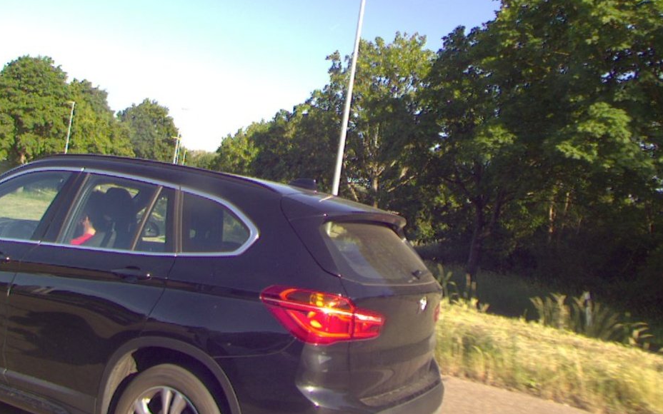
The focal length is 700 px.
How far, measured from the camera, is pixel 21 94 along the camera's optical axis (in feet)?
222

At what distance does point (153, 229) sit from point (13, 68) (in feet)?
238

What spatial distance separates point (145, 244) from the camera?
353 cm

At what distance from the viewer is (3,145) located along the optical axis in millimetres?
67676

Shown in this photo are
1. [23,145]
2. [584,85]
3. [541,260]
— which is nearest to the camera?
[584,85]

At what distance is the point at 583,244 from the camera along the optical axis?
4137 centimetres

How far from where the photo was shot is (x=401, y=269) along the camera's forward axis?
2.92 m

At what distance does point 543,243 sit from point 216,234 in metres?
36.8

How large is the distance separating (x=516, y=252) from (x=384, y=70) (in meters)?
14.5

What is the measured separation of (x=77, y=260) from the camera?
3560 mm

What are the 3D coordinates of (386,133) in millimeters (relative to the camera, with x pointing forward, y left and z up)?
(33730, -2548, 3359)

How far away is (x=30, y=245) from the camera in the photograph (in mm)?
3741

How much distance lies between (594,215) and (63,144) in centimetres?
5473

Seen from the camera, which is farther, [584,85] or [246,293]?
[584,85]

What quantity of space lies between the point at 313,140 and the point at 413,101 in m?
10.00

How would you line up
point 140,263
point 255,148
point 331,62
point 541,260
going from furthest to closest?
point 255,148
point 331,62
point 541,260
point 140,263

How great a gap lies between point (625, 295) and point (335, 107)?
1715cm

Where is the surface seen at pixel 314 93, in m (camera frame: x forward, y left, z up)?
(42.57, 1.07, 6.58)

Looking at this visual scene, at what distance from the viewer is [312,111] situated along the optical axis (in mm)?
42433

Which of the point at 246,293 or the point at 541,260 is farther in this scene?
the point at 541,260

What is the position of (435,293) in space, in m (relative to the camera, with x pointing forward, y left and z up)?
(2.89, -0.41, -0.34)

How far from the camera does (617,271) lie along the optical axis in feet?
129

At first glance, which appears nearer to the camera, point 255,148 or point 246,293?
point 246,293
